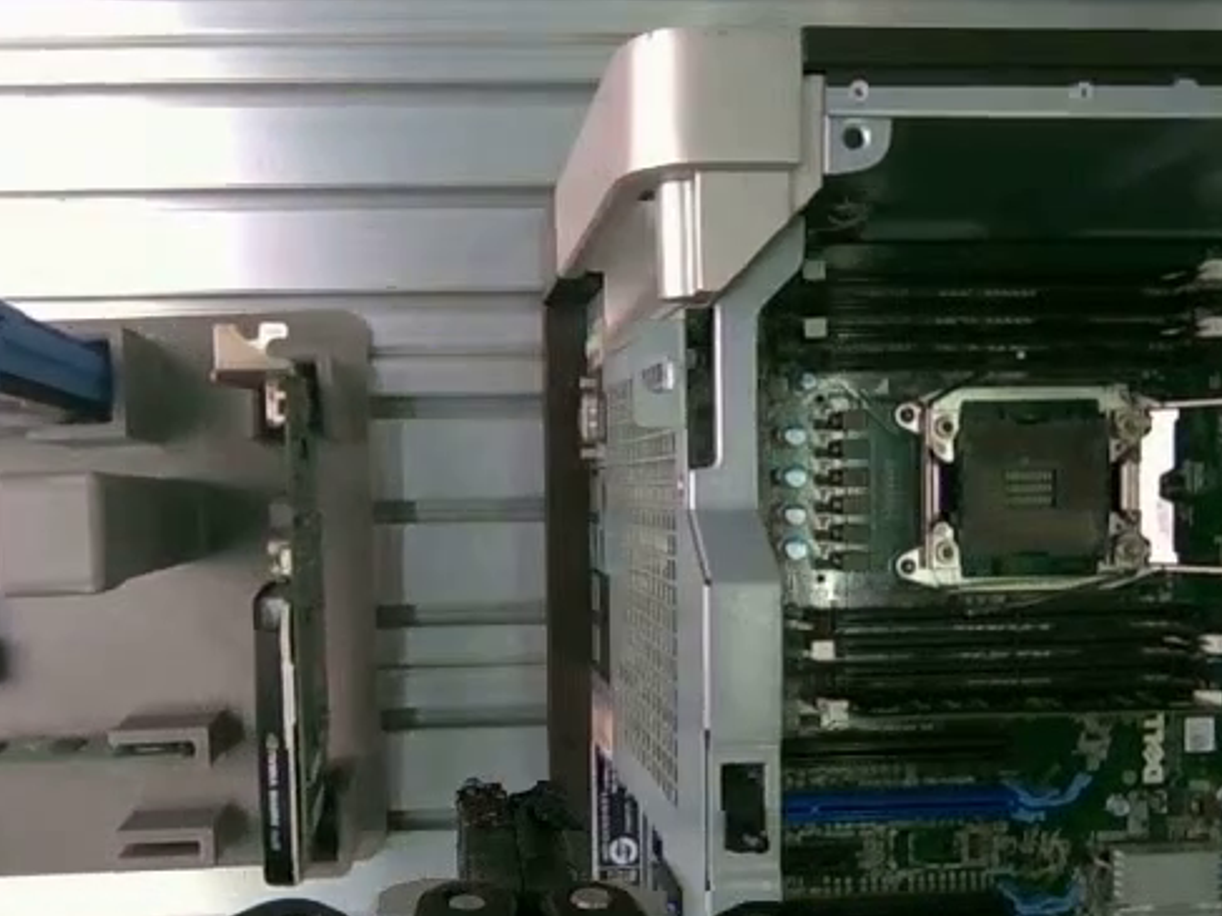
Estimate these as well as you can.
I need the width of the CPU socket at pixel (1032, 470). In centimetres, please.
roughly 8.3 cm
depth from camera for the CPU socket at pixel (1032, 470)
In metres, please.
roughly 0.365 m
